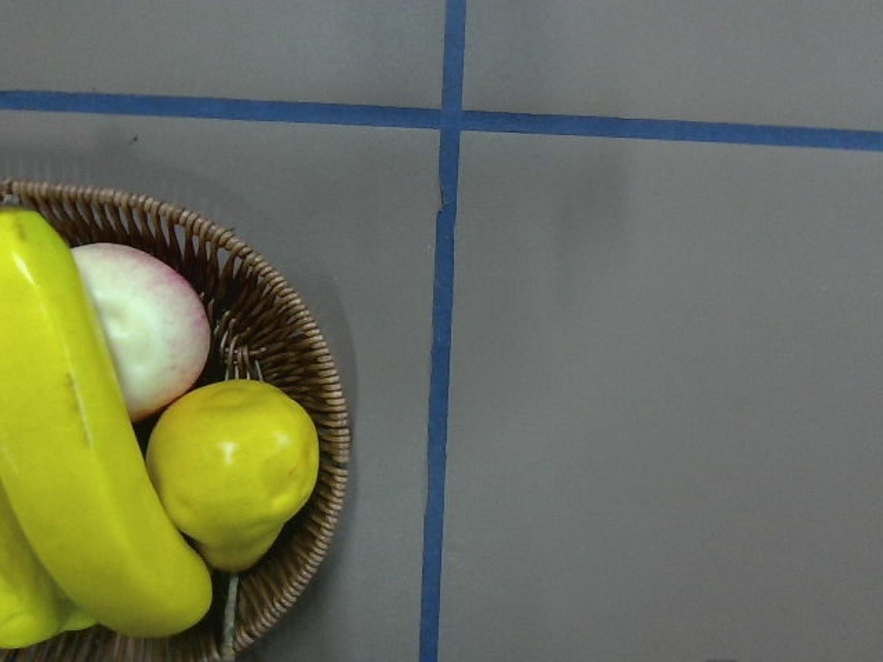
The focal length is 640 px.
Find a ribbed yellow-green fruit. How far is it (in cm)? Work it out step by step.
Pixel: (228, 462)
Opposite edges: (179, 399), (287, 522)
Apparent size = √((287 − 179)² + (522 − 399)²) = 164 px
Physical size ≈ 6.7 cm
Depth = focal length × physical size / apparent size = 640 × 6.7 / 164 = 26.1 cm
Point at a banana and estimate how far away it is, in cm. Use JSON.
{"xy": [82, 457], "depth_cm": 21.4}
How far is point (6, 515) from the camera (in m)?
0.221
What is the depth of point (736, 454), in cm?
34.5
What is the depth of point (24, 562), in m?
0.228
